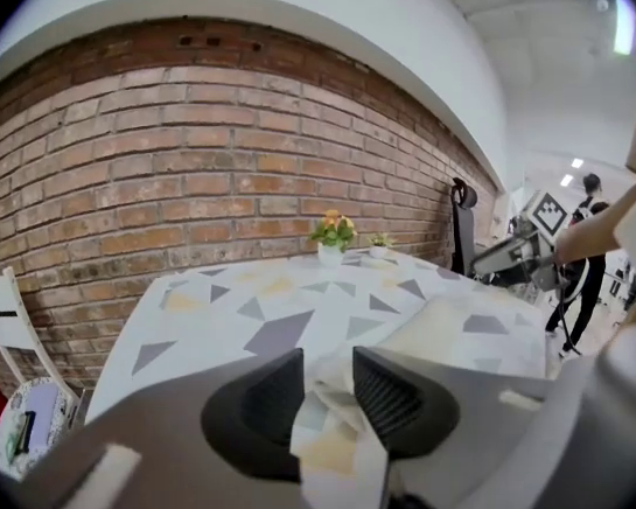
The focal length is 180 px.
Is the spot at [291, 300] nearer than 7 inches to the camera or not? Answer: no
how far apart the spot at [375, 158] and the spot at [207, 300]
Use a full sentence. Answer: The spot at [375, 158] and the spot at [207, 300] are 26.7 inches apart.
Of the spot at [349, 267] and the spot at [207, 300], which has the smaller depth? Use a full sentence. Answer: Comparing the spot at [349, 267] and the spot at [207, 300], the smaller distance from the camera belongs to the spot at [207, 300].
Does the camera see the spot at [375, 158] from a shorter distance than the spot at [281, 411]? Answer: no
Find the distance between the spot at [277, 364] and the camera. Use a full sentence. Answer: Relative to the camera, the spot at [277, 364] sits at a depth of 3.0 inches.
Measure how far the spot at [277, 364] and the spot at [372, 139] are from each other. Use a full sentence. Answer: The estimated distance from the spot at [372, 139] to the spot at [277, 364] is 28.2 inches.
Depth reading at the spot at [372, 139]? Use a full sentence. Answer: The distance from the camera to the spot at [372, 139] is 22.2 inches.
